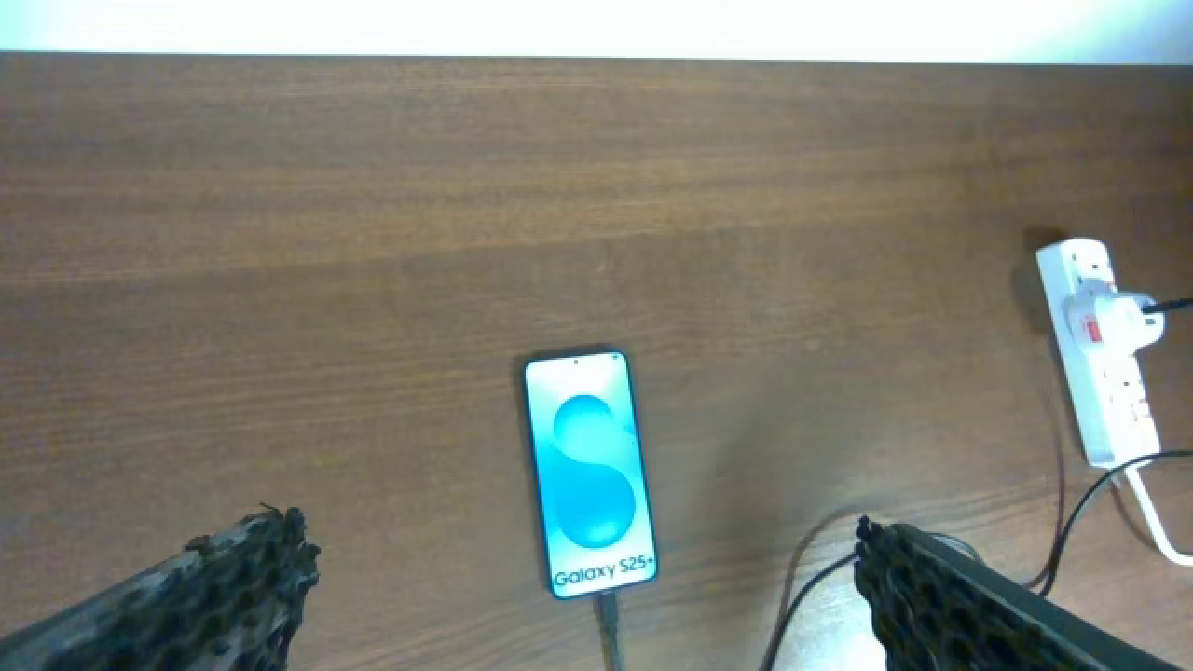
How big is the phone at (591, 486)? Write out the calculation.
Real size ~ 15.8 cm
Edges: (574, 355), (605, 590)
Apparent size = sqrt((605 - 574)**2 + (590 - 355)**2) = 237 px
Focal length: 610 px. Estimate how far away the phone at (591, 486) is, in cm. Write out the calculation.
Depth = focal length * real size / apparent size = 610 * 15.8 / 237 = 40.7 cm
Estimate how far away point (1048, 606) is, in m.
0.07
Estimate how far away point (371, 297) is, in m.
0.40
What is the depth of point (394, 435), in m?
0.39
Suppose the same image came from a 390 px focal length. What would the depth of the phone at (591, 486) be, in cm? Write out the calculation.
Depth = focal length * real size / apparent size = 390 * 15.8 / 237 = 26.0 cm
